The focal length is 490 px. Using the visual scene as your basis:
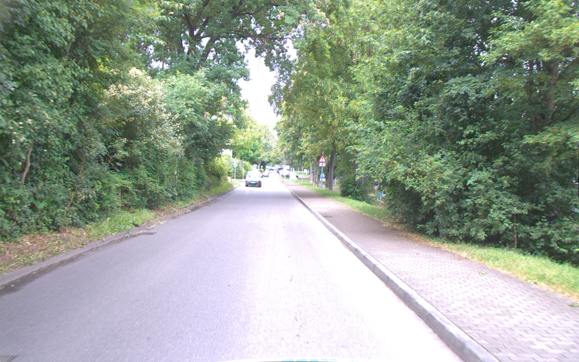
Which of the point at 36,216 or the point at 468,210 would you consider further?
the point at 468,210

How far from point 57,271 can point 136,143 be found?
8052 mm

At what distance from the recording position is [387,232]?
44.3ft

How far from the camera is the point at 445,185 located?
10824 millimetres

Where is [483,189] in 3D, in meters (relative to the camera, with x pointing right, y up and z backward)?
(4.07, -0.23, -10.48)

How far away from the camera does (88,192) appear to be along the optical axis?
36.4 ft

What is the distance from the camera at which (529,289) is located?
255 inches

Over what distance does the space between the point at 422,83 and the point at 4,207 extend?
9.88 meters

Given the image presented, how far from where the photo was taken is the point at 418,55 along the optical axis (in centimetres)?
1064

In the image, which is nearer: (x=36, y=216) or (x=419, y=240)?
(x=36, y=216)

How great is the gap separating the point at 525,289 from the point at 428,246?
14.3 ft

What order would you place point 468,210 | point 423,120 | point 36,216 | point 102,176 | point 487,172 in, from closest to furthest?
1. point 36,216
2. point 487,172
3. point 468,210
4. point 102,176
5. point 423,120

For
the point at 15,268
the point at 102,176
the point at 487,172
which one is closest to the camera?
the point at 15,268

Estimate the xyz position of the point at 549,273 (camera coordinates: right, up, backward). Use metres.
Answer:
(3.75, -1.34, -7.15)

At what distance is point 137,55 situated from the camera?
11439mm

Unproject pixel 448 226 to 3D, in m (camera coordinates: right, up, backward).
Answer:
(3.73, -1.12, -11.75)

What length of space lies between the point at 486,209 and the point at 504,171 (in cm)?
93

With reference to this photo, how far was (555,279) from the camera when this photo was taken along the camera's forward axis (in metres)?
6.95

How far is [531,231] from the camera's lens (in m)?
10.5

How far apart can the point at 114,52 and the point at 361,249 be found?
7.00 m

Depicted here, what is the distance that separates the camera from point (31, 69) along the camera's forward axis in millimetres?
7383

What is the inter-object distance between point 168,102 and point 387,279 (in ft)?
40.7

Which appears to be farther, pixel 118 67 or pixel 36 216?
pixel 118 67
